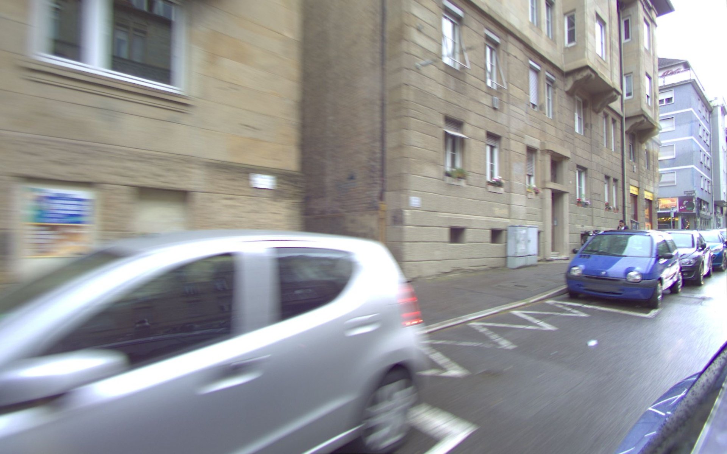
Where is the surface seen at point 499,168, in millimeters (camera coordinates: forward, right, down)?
(12460, 4667, -1715)

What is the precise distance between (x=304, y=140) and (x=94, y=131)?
786 cm

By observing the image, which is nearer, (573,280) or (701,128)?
(573,280)

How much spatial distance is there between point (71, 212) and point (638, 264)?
9382mm

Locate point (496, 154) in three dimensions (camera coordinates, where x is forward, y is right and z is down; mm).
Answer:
(12500, 4605, -2177)

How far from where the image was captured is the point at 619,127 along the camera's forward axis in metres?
20.9

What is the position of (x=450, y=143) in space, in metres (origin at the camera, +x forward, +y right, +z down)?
(11.08, 2.71, -2.25)

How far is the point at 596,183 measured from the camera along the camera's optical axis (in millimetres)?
17856

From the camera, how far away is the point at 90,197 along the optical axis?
5070 mm

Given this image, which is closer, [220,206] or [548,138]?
[220,206]

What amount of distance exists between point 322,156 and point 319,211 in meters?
1.69

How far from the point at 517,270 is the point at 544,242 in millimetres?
3346

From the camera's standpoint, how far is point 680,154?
38.2 meters

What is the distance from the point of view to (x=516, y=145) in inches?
502

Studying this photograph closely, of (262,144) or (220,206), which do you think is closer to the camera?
(220,206)

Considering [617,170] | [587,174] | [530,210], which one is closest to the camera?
[530,210]

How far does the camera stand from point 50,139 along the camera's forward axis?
4.73 metres

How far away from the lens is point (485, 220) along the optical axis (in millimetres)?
11441

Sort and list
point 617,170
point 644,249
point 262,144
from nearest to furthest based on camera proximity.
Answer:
point 262,144 → point 644,249 → point 617,170

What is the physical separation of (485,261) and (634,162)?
683 inches

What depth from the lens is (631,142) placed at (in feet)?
72.1

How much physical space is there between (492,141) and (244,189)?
878 centimetres

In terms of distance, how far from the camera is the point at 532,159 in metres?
14.1
